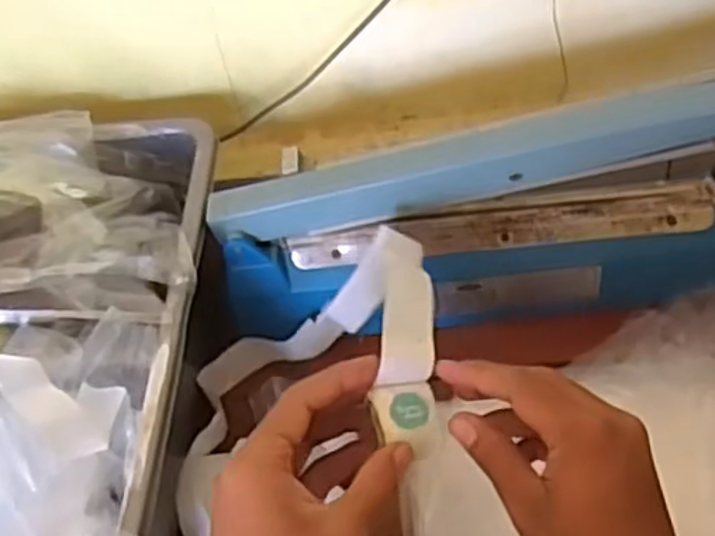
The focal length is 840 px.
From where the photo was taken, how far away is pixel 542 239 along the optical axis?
1.932 feet

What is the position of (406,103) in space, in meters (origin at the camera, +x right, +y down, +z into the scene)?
(0.041, -0.136, 0.695)

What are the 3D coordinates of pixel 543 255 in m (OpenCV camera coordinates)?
(0.134, -0.009, 0.597)

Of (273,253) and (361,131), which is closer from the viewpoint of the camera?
(273,253)

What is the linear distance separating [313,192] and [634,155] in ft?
0.715

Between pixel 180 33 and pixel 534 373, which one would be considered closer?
pixel 534 373

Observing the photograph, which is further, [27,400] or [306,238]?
[306,238]

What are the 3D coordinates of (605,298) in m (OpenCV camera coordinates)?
(0.186, 0.023, 0.615)

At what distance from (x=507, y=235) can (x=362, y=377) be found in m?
0.195

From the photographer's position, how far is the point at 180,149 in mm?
645

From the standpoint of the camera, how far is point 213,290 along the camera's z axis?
62.3cm

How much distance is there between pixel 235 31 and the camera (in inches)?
26.19

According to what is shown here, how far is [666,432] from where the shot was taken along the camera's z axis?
1.824 feet

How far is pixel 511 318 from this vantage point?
25.01 inches

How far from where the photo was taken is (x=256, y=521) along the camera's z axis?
15.18 inches

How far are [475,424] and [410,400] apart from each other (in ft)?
0.128

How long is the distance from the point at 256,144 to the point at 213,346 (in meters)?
0.184

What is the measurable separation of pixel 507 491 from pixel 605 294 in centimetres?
24.7

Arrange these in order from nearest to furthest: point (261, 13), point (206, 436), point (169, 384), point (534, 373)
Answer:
point (534, 373)
point (169, 384)
point (206, 436)
point (261, 13)

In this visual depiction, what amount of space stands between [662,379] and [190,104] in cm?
42.9

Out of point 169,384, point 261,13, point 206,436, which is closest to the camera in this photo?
point 169,384

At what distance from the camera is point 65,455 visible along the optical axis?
454mm

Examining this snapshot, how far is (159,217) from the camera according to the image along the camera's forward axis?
0.576m
